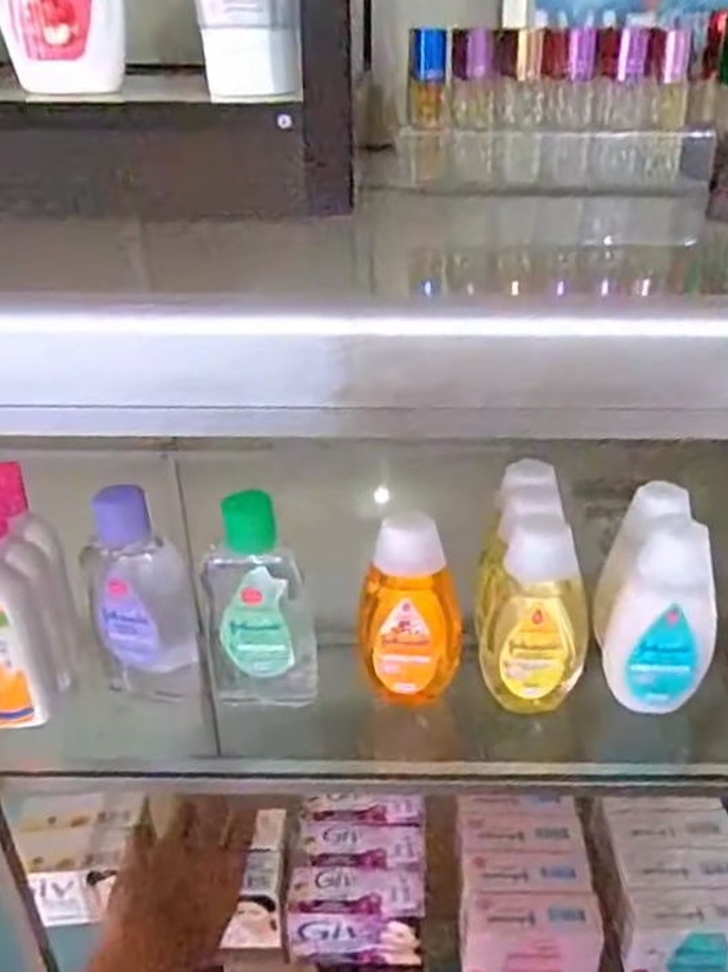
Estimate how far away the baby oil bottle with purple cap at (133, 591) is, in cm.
45.2
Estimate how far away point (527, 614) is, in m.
0.436
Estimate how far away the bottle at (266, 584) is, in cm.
44.9
